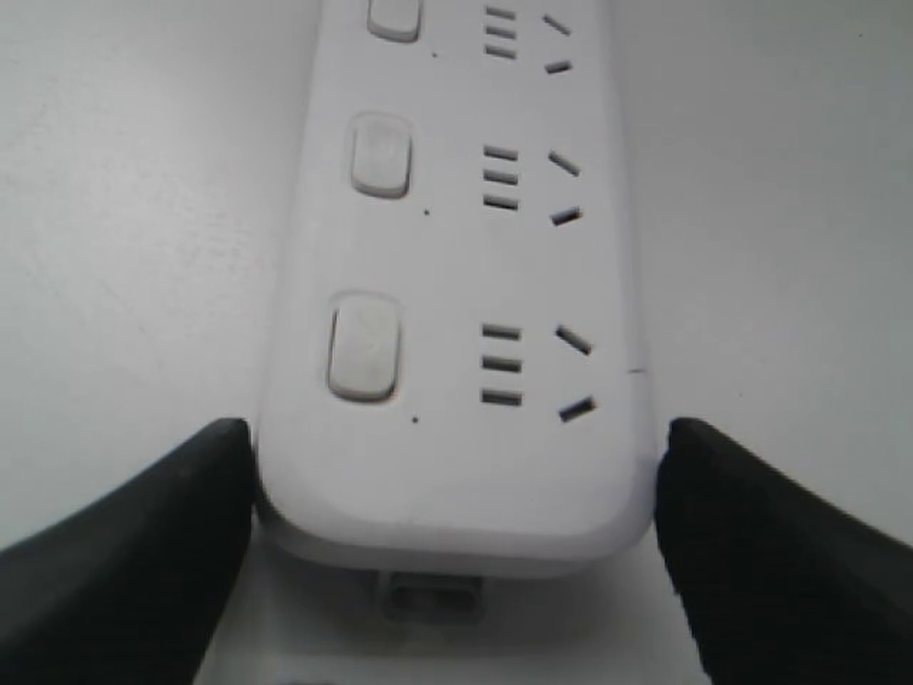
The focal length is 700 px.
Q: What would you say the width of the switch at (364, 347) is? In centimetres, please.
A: 1.1
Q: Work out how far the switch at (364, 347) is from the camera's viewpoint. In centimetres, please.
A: 12.3
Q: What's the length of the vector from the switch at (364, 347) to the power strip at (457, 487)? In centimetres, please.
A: 2.9
